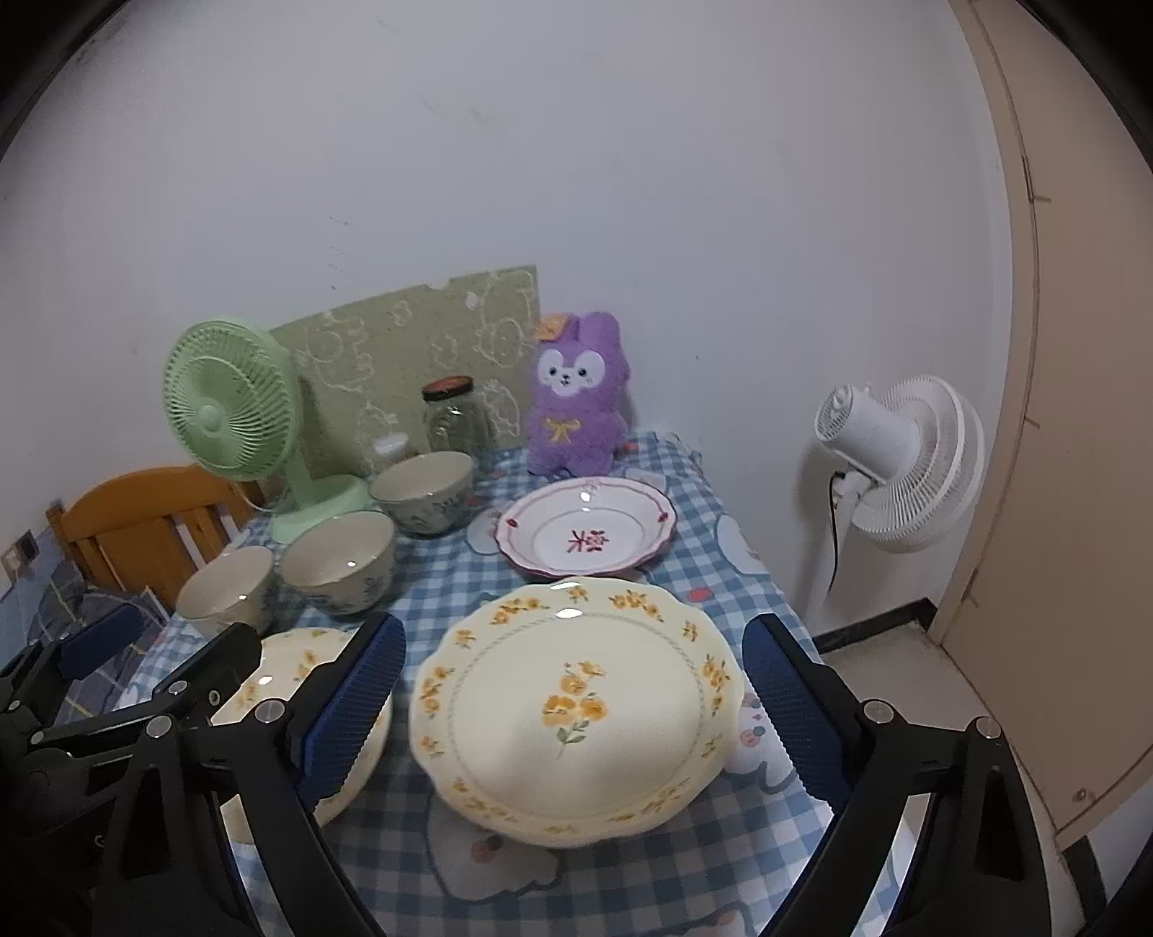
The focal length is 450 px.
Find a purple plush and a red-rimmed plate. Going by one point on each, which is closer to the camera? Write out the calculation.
Purple plush: pixel (578, 378), depth ≈ 55.2 cm
Red-rimmed plate: pixel (574, 525), depth ≈ 48.0 cm
Depths: 48.0 < 55.2
Closer to the camera: red-rimmed plate
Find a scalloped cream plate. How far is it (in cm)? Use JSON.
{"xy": [570, 713], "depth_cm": 27.5}
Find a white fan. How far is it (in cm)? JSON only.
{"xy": [914, 447], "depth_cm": 50.9}
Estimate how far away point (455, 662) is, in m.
0.301
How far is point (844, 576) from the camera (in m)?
0.934
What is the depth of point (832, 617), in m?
1.006
